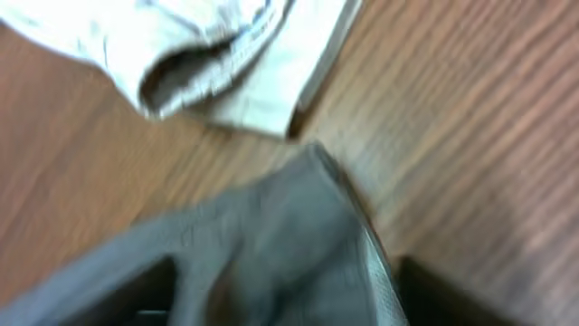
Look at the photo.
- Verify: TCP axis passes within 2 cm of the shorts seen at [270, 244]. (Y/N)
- N
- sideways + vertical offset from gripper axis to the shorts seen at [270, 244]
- left: 1.0 cm / down: 4.5 cm
